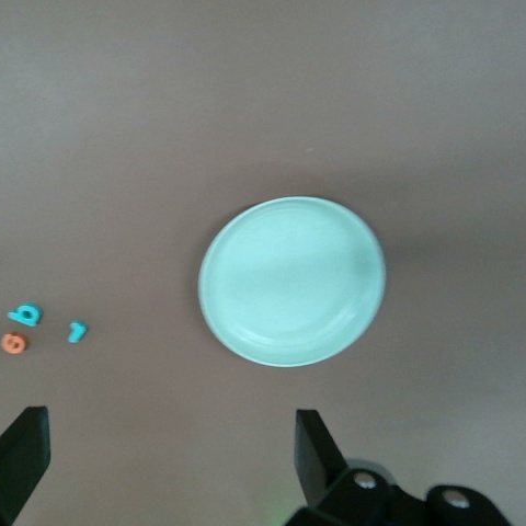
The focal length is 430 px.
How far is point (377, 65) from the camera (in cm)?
40.8
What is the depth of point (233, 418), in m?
0.55
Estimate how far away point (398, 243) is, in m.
0.47
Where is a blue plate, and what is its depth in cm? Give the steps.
Position in the image: (293, 274)
Opposite edges: (198, 282), (385, 282)
Size in pixels = 385 - 198 = 187 px
Actual size ~ 20.1 cm
Depth = focal length * actual size / size in pixels = 430 * 20.1 / 187 = 46.2 cm
